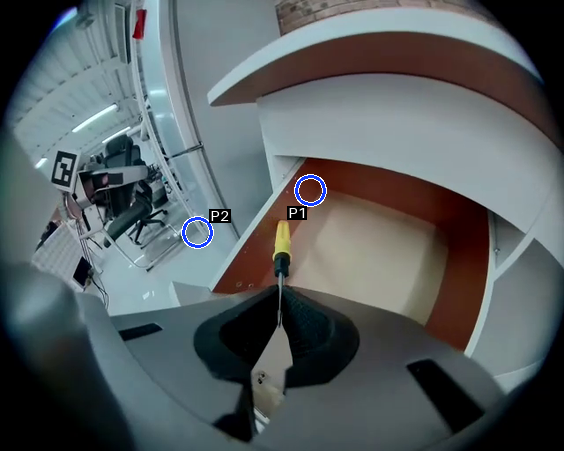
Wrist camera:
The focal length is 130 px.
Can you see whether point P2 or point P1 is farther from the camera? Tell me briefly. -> That would be point P2.
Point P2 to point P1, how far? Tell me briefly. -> Looks like 121.7 centimetres.
